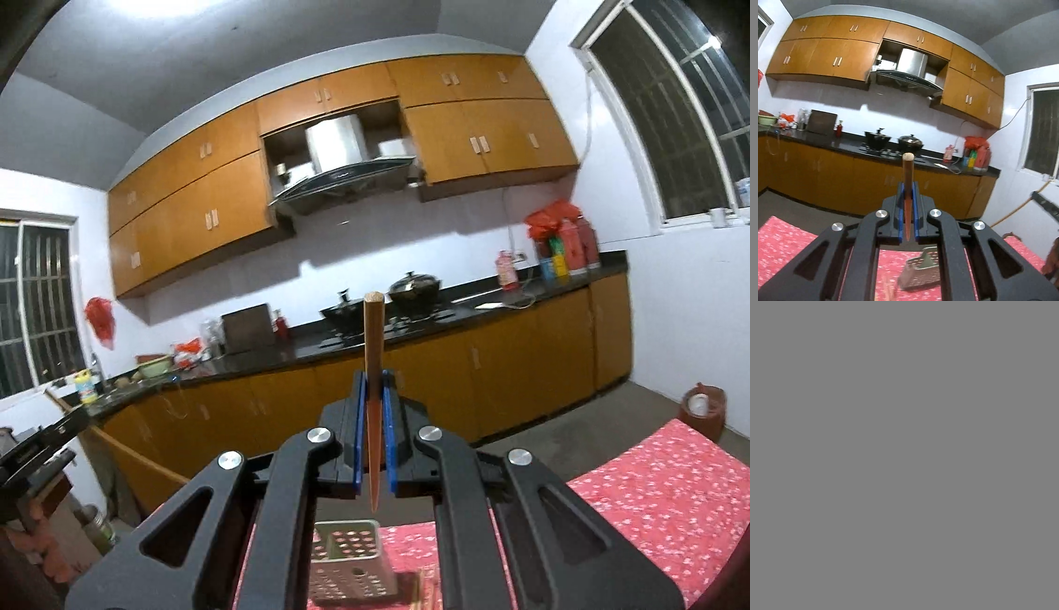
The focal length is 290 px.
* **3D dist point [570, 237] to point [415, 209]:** 1.06 m
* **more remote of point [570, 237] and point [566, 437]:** point [570, 237]
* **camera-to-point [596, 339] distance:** 1.30 m
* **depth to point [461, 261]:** 1.88 m
